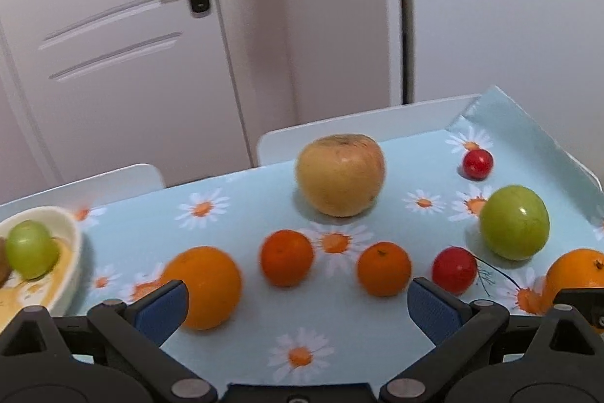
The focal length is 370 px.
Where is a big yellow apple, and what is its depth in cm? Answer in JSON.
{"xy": [340, 174], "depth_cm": 27.1}
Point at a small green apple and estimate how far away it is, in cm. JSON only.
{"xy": [29, 249], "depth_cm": 25.7}
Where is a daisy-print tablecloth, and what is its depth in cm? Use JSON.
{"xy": [352, 341], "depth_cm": 21.5}
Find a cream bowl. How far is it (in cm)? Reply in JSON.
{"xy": [74, 245], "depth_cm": 26.6}
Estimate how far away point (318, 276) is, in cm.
26.1
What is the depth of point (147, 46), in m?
1.038
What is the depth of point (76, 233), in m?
0.277
